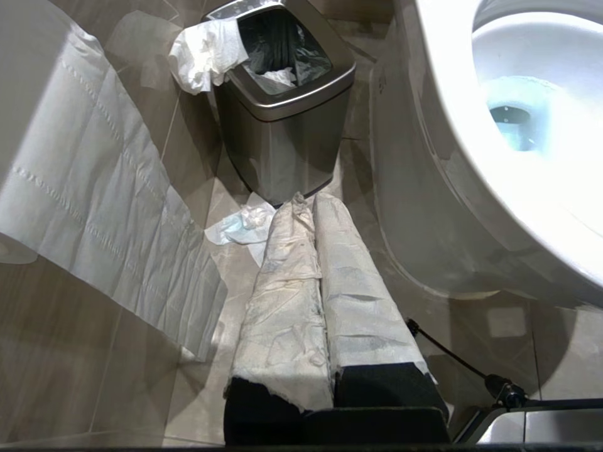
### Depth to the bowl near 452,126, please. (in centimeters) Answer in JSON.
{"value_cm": 40}

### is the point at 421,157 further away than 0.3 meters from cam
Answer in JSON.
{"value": true}

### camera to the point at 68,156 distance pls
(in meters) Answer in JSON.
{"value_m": 0.18}

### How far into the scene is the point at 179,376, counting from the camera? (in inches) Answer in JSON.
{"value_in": 27}

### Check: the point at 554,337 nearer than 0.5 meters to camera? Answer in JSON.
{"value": false}

